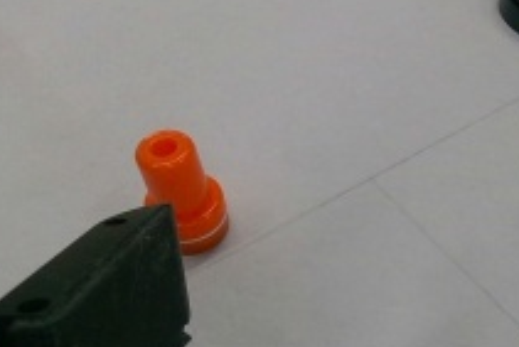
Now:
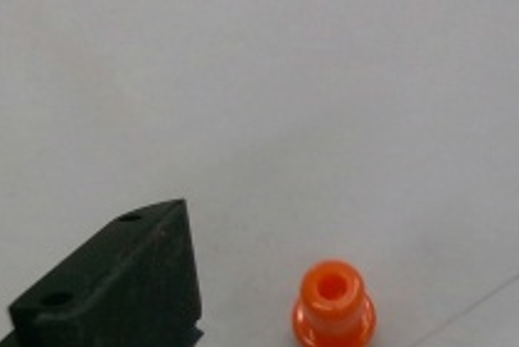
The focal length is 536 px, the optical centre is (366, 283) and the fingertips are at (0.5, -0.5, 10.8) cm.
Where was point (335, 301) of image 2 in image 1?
[167, 156]
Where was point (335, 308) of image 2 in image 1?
[167, 163]
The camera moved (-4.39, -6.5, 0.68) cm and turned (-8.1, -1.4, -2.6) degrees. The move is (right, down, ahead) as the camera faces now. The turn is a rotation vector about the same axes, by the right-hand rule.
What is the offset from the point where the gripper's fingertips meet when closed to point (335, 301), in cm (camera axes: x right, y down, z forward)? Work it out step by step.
Same point in image 1: (167, 156)
Lens distortion: small
Corrected for the turn = (167, 156) rotated by (8.1, 1.4, 2.6) degrees = (181, 65)
Disparity in y = 65 − 301 = -236 px
Pixels from centre = 65 − 283 = -218 px
Depth = (focal length × move down − pixels from centre × move ahead) / disparity = (536 × (-6.5) − (-218) × 0.68) / (-236) = (-3484 − (-148.24)) / (-236) = -3335.76 / (-236) = 14.1 cm
Right of the camera = (x − centre x) × depth / focal length = (335 − 366) × 14.1 / 536 = -0.8 cm
Down from the camera = (y − centre y) × depth / focal length = (301 − 283) × 14.1 / 536 = 0.5 cm
Offset = (right, down, depth) − fingertips = (-0.8, 0.5, 14.1) − (0.5, -0.5, 10.8) = (-1.3, 1.0, 3.3) cm
Would closing now pinch that exact spot? no
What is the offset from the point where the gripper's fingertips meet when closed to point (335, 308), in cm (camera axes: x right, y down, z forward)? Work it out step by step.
Same point in image 1: (167, 163)
Lens distortion: small
Corrected for the turn = (167, 163) rotated by (8.1, 1.4, 2.6) degrees = (181, 73)
Disparity in y = 73 − 308 = -235 px
Pixels from centre = 73 − 283 = -210 px
Depth = (focal length × move down − pixels from centre × move ahead) / disparity = (536 × (-6.5) − (-210) × 0.68) / (-235) = (-3484 − (-142.8)) / (-235) = -3341.2 / (-235) = 14.2 cm
Right of the camera = (x − centre x) × depth / focal length = (335 − 366) × 14.2 / 536 = -0.8 cm
Down from the camera = (y − centre y) × depth / focal length = (308 − 283) × 14.2 / 536 = 0.7 cm
Offset = (right, down, depth) − fingertips = (-0.8, 0.7, 14.2) − (0.5, -0.5, 10.8) = (-1.3, 1.2, 3.4) cm
Would closing now pinch that exact spot? no
